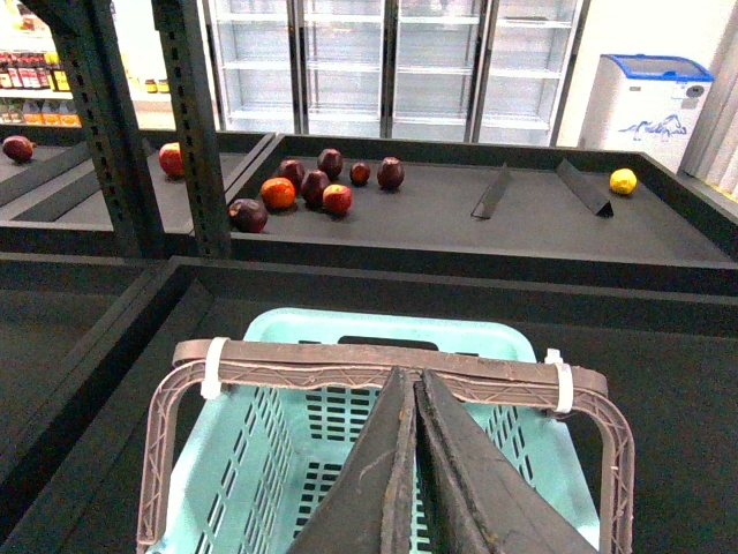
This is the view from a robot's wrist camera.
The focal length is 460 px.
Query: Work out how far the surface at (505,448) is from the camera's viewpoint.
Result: 0.437 metres
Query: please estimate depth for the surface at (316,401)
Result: 0.526 metres
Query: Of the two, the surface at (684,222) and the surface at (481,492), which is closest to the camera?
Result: the surface at (481,492)
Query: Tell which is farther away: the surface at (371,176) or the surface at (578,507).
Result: the surface at (371,176)
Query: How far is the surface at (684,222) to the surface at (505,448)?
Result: 1.050 metres
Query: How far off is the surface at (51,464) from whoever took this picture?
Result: 0.518 metres
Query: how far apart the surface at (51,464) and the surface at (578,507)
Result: 0.548 metres
